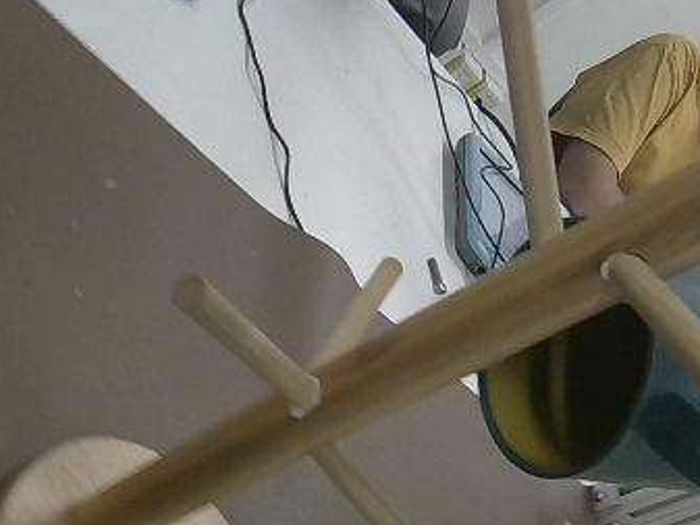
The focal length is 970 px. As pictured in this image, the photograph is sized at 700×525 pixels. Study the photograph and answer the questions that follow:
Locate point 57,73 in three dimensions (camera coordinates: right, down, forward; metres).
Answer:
(-0.152, -0.098, 0.507)

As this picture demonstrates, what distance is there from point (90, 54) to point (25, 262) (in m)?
0.157

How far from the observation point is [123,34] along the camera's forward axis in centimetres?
75.8

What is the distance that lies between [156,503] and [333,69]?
0.760m

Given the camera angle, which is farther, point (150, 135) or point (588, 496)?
point (588, 496)

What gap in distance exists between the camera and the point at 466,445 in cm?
66.3

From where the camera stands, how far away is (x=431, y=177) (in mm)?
1121

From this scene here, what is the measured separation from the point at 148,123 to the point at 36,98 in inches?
3.06

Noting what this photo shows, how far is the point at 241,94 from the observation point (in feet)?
2.819

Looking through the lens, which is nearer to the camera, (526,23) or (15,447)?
(526,23)

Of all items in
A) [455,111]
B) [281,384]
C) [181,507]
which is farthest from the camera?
[455,111]

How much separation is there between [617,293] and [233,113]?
0.612 m

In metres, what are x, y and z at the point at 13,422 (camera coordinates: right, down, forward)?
(-0.134, 0.064, 0.382)

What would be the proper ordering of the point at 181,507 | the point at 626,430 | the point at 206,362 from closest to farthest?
1. the point at 626,430
2. the point at 181,507
3. the point at 206,362

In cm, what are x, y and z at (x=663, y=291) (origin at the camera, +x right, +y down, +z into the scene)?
(7.4, 0.7, 22.9)

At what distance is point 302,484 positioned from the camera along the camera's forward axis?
504 millimetres

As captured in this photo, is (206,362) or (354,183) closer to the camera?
(206,362)

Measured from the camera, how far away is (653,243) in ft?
0.825

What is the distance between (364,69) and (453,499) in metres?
0.623

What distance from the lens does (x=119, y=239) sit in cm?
48.4

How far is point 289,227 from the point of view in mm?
614

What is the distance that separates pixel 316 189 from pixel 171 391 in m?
0.449

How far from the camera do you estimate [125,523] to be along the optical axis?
1.165 ft
